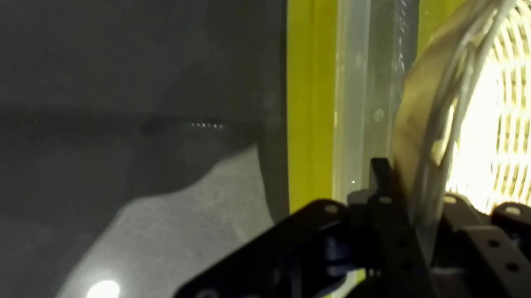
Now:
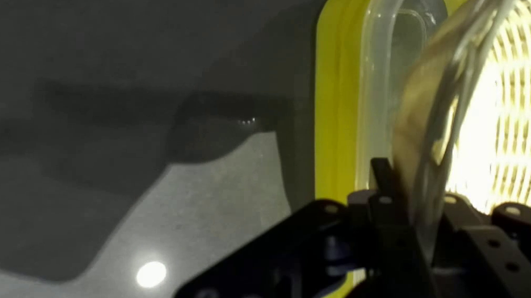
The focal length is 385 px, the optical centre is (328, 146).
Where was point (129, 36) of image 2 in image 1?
out of view
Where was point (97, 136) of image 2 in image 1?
[71, 3]
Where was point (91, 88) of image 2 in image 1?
out of view
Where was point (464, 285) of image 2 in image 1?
on the gripper
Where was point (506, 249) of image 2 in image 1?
on the gripper
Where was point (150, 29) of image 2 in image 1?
out of view
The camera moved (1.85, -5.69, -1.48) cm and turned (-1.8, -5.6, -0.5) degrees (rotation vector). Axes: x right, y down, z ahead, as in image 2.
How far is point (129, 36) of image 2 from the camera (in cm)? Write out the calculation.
In image 1: out of view, so can't triangulate
Depth by eye ≈ 16.7 cm
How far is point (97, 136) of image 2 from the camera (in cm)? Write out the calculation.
In image 1: (71, 3)
Lens distortion: small
Without the rotation = (71, 3) rotated by (1.8, 5.6, 0.5) degrees = (121, -4)
Shift in y = -4 − 136 = -140 px
Pixels from centre = -4 − 146 = -150 px
Depth = (focal length × move down − pixels from centre × move ahead) / shift = (385 × (-5.69) − (-150) × (-1.48)) / (-140) = (-2190.65 − 222) / (-140) = -2412.65 / (-140) = 17.2 cm
